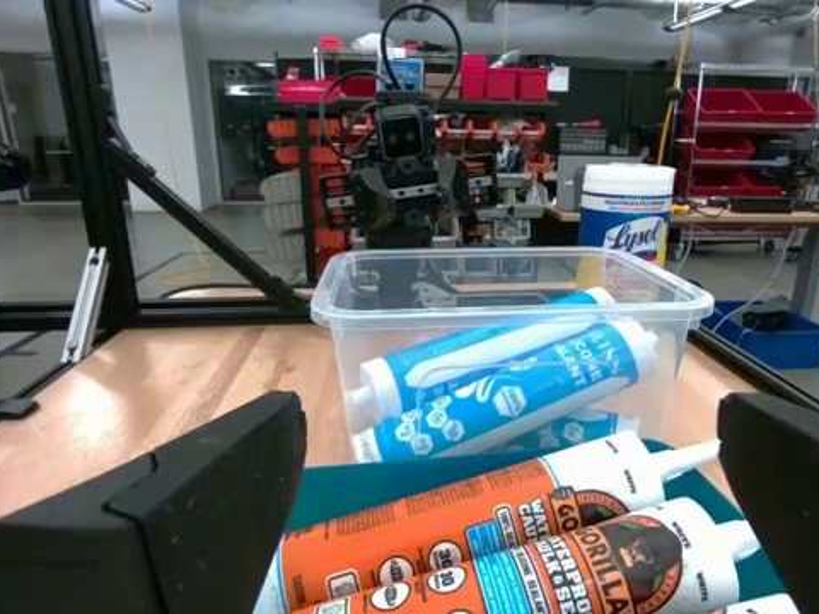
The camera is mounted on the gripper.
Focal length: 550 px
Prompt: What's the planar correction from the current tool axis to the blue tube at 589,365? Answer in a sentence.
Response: Go 2.9 inches to the right and 4.1 inches down.

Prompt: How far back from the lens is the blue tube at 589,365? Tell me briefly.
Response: 14.2 inches or so.

